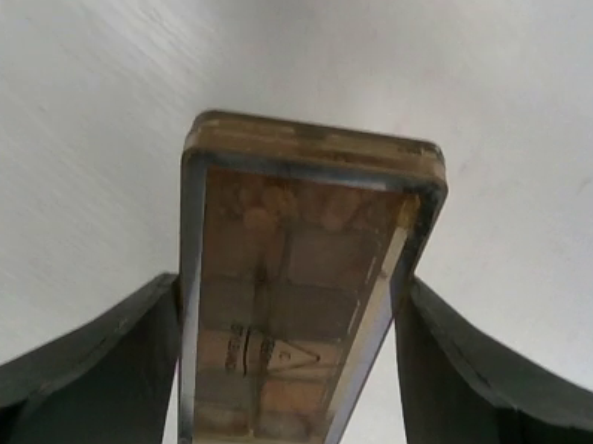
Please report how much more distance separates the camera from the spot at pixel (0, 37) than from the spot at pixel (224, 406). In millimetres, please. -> Roughly 42 mm farther from the camera.
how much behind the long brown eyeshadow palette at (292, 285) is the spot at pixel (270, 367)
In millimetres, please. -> Roughly 21 mm farther from the camera.
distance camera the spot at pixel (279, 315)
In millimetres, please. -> Somewhere near 142 mm.
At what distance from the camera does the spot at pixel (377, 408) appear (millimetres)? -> Approximately 299 mm.
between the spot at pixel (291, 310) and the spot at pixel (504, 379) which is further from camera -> That would be the spot at pixel (291, 310).
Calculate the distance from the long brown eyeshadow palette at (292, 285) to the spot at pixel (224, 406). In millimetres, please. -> That's roughly 55 mm.
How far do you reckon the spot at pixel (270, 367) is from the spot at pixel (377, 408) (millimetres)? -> Around 162 mm, point to point.
